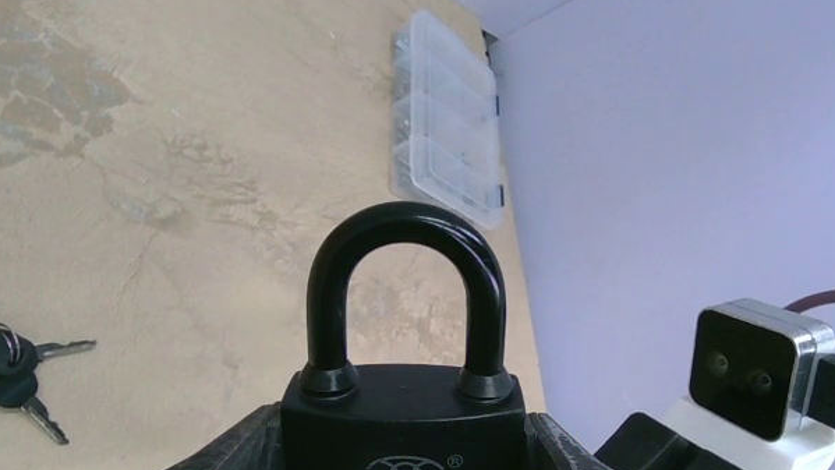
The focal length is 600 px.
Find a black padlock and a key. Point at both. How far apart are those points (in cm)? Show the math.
Black padlock: at (403, 431), depth ≈ 12.2 cm
Key: at (10, 392), depth ≈ 29.6 cm
Offset in the image plane ≈ 20.8 cm
Depth offset = 29.6 − 12.2 = 17.4 cm
Total distance = √(offset in the image plane² + depth offset²) = √(20.8² + 17.4²) = 27.1 cm
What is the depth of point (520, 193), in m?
0.824
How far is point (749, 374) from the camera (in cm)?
21.5
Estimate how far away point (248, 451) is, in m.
0.108
